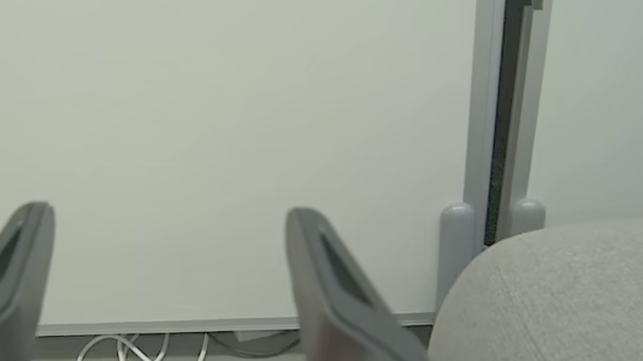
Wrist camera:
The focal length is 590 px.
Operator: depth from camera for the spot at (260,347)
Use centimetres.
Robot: 88.1 centimetres
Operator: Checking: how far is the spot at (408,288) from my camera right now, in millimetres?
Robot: 831 millimetres
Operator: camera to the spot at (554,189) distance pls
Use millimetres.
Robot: 797 millimetres
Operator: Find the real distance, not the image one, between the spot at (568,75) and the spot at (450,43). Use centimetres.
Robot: 13.8 centimetres
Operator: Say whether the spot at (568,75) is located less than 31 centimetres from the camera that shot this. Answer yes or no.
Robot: no
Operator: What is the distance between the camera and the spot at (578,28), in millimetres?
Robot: 716 millimetres
